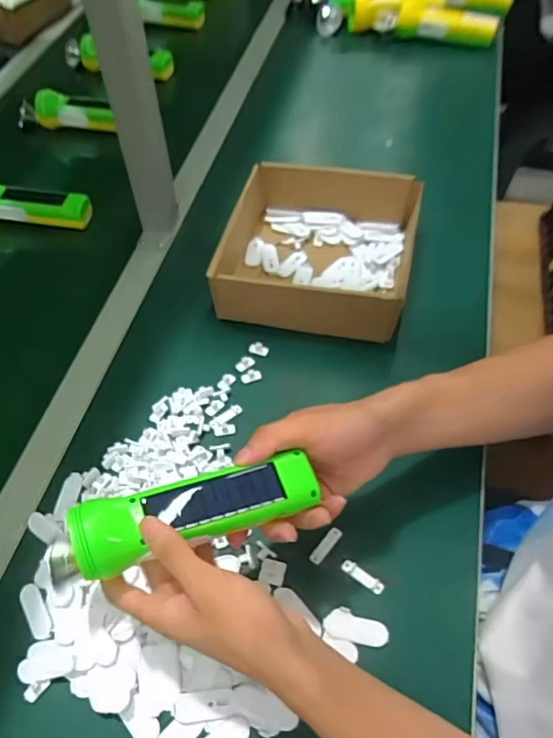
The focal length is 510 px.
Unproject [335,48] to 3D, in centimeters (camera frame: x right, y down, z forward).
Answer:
(10.0, -57.7, 108.5)

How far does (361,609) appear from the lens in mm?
399

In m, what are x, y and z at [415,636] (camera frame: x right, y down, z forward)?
(0.109, 0.214, 0.382)

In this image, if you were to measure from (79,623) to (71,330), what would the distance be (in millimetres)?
642

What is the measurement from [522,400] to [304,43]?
3.101ft

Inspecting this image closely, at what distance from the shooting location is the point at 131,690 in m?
0.344

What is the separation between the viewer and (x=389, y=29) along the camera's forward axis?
112.1 centimetres

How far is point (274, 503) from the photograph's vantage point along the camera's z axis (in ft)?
1.075

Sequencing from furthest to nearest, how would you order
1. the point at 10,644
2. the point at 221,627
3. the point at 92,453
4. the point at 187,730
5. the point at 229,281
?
the point at 229,281 → the point at 92,453 → the point at 10,644 → the point at 187,730 → the point at 221,627

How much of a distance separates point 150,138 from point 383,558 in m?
0.584

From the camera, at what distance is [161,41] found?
118.4cm

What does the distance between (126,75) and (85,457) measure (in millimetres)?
438

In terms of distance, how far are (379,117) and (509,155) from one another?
1.009 m

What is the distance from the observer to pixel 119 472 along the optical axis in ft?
1.541

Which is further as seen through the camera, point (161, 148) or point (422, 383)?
point (161, 148)

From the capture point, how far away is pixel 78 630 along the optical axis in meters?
0.367

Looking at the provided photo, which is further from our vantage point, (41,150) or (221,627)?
(41,150)

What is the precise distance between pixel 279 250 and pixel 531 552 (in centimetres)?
45.9

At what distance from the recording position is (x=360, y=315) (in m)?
0.562

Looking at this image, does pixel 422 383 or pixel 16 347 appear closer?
pixel 422 383

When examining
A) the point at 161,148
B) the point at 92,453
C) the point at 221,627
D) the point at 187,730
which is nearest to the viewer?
the point at 221,627

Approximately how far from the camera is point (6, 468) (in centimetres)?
88.5

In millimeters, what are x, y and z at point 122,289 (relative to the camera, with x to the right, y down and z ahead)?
(-195, -90, 644)
